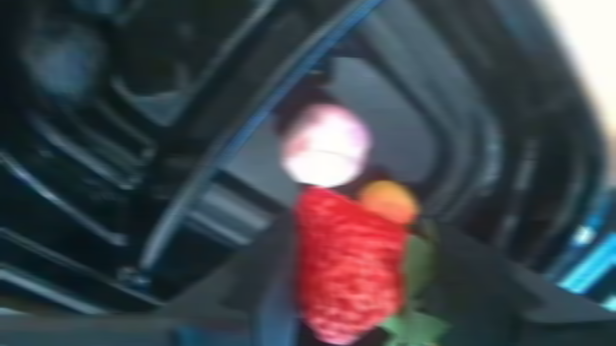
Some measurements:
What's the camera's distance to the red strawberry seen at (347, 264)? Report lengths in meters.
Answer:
~0.085 m
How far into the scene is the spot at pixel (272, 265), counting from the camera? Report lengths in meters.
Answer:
~0.071 m
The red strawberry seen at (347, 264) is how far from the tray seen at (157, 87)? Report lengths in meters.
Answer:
~0.092 m
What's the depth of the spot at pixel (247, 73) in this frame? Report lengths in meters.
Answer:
~0.132 m
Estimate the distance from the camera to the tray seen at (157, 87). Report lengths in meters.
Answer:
~0.137 m
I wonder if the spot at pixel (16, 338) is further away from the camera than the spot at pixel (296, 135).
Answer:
No
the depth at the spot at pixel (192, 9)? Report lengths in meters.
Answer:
~0.128 m
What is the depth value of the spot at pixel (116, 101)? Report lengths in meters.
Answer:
~0.136 m
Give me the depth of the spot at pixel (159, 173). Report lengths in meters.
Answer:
~0.149 m
